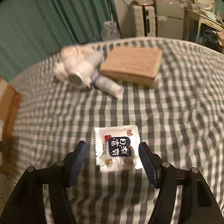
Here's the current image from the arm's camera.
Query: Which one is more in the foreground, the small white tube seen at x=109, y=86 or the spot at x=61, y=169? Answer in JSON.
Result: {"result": "spot at x=61, y=169"}
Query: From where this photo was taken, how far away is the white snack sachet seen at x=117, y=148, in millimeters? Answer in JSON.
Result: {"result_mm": 141}
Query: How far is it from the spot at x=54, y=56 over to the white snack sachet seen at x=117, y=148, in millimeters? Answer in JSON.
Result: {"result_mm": 346}
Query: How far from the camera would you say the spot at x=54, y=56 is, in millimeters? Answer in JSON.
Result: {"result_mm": 285}
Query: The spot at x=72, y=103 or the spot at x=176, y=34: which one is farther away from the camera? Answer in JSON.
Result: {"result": "spot at x=176, y=34"}
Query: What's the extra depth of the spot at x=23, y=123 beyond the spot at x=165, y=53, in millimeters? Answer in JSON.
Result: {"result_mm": 38}
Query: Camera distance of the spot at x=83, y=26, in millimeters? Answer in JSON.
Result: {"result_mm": 1352}
